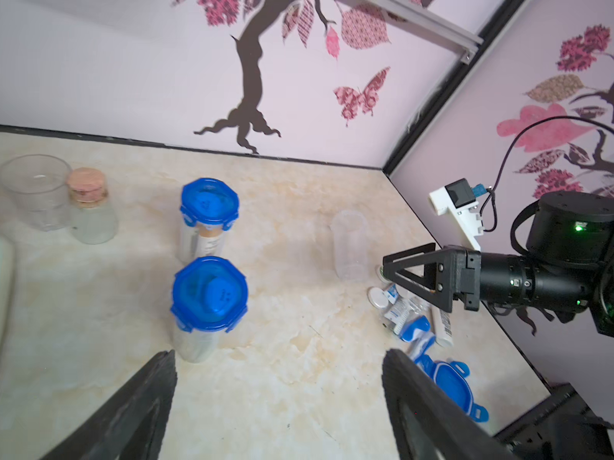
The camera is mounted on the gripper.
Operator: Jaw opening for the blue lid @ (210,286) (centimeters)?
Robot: 8.4
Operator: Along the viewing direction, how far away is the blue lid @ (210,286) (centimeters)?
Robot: 29.7
